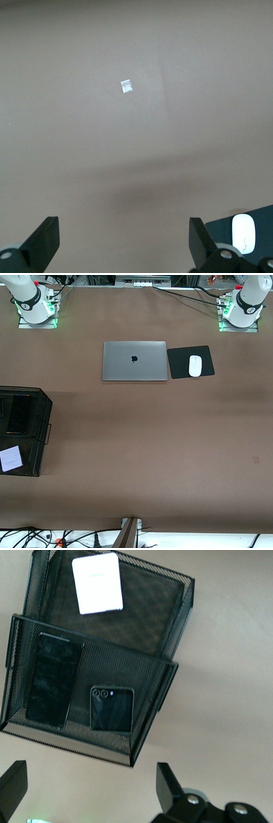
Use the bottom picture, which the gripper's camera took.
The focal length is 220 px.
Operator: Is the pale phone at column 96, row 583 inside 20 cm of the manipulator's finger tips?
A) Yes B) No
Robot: B) No
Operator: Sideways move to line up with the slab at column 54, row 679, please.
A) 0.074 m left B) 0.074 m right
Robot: A) 0.074 m left
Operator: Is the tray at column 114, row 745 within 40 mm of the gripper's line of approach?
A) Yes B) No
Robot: B) No
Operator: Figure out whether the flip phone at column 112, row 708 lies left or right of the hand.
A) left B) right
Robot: B) right
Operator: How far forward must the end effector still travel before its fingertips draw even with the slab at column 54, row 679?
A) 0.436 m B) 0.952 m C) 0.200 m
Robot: C) 0.200 m
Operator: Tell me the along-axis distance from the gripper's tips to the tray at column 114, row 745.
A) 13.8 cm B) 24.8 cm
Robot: B) 24.8 cm
